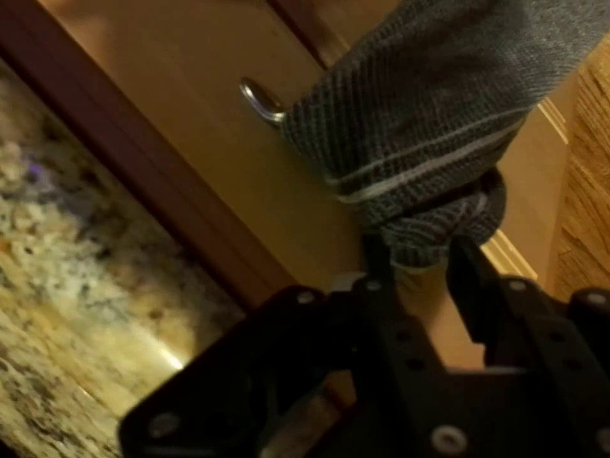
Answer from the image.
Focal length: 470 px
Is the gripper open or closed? Partly open
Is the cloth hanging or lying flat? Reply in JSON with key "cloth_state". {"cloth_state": "hanging"}
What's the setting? A granite counter beside cabinets
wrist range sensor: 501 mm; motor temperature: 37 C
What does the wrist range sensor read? The wrist range sensor reads 501 mm.
Depth difference? the dark grey kitchen towel at x=433, y=107 vs. the spot at x=69, y=186. 30 millimetres
